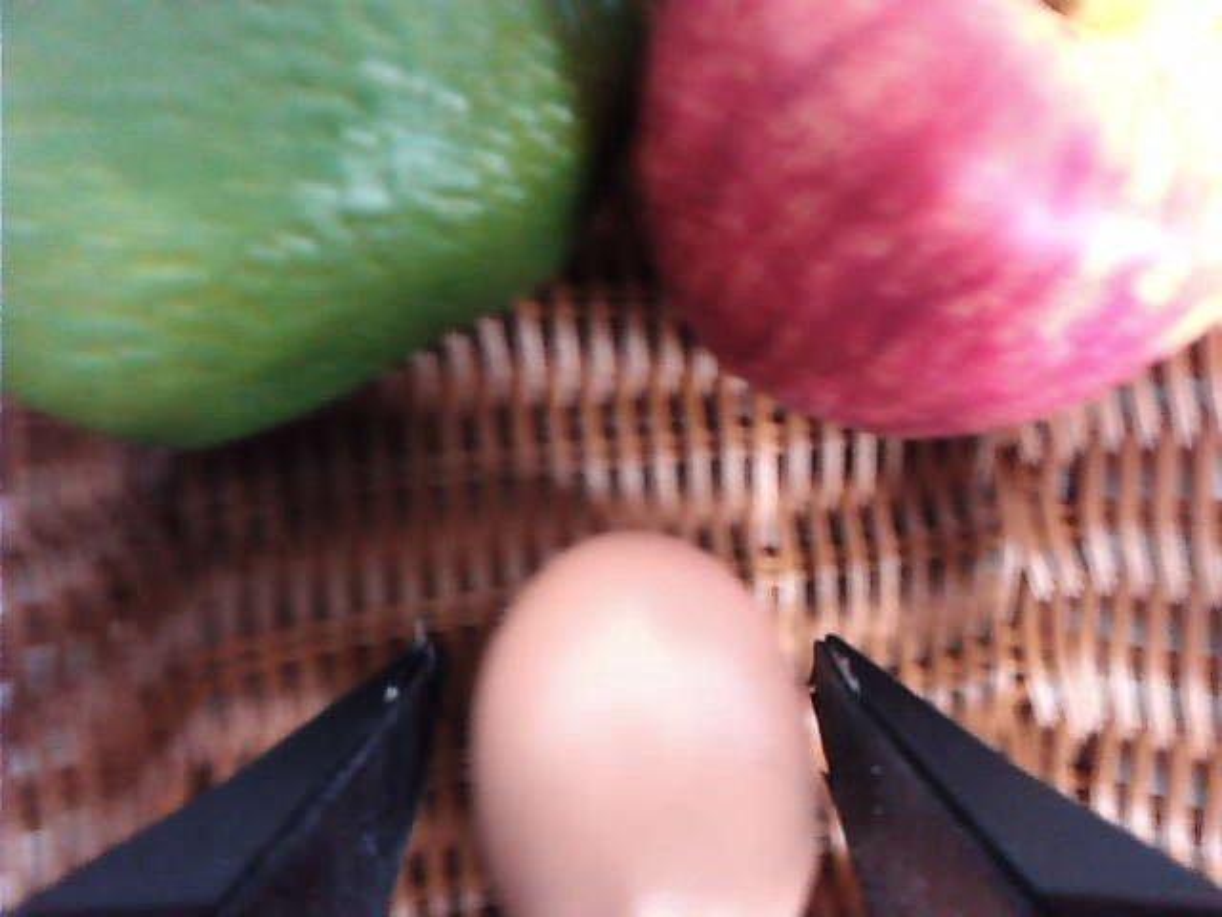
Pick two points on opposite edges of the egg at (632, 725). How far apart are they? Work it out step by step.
Real span ≈ 4.1 cm
Edges: (472, 725), (802, 725)
Span in the image = 802 − 472 = 330 px
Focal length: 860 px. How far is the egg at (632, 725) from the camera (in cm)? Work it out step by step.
Distance = focal length × real span / span in the image = 860 × 4.1 / 330 = 10.7 cm
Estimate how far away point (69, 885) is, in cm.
7.0
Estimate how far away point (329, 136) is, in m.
0.078
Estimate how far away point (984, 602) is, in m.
0.143
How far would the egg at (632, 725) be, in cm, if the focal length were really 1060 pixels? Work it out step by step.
Distance = focal length × real span / span in the image = 1060 × 4.1 / 330 = 13.2 cm
